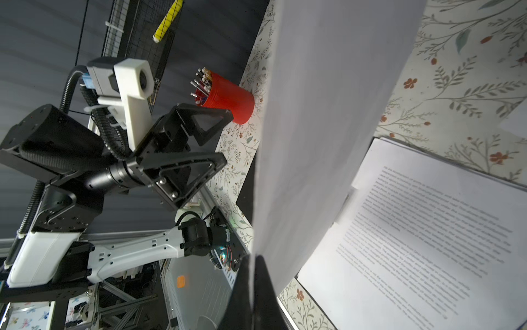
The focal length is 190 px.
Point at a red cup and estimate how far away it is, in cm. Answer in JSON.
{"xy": [229, 96], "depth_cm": 52.8}
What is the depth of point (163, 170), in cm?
18.2
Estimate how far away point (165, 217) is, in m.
0.806
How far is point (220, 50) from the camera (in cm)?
64.6
